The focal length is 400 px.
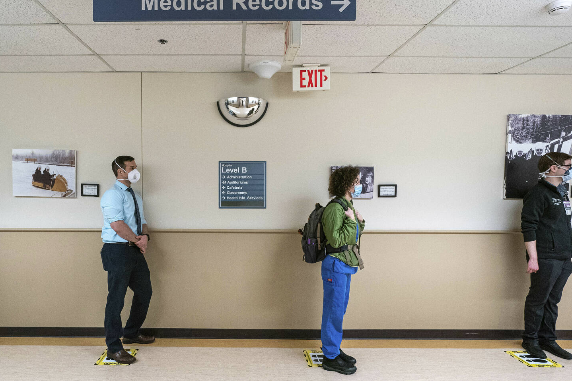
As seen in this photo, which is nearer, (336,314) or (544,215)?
(336,314)

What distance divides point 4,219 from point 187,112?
212 centimetres

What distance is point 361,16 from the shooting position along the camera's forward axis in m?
2.60

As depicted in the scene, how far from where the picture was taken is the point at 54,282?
3678 millimetres

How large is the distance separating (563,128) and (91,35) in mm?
4428

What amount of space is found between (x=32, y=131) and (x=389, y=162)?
3.54 metres

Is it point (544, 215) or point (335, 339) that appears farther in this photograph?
point (544, 215)

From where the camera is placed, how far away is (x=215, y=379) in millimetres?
3023

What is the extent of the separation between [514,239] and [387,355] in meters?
1.78

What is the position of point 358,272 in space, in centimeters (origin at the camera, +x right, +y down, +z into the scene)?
(69, 82, 402)

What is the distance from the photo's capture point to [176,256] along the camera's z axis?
12.5 ft

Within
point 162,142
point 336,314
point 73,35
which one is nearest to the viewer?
point 73,35

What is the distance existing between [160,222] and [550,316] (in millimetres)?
3739

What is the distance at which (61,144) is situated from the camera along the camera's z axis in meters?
3.69

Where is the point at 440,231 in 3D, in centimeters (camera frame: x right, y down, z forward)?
(151, 42, 415)

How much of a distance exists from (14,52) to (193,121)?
1599mm

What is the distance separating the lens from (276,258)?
3930 millimetres

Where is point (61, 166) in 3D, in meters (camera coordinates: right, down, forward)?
(-2.21, -0.24, 3.68)

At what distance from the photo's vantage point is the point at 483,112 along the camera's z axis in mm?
4189

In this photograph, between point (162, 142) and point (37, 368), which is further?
point (162, 142)

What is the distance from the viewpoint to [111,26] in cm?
256

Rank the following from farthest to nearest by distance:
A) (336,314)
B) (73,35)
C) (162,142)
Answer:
(162,142)
(336,314)
(73,35)

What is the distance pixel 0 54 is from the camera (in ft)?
10.1
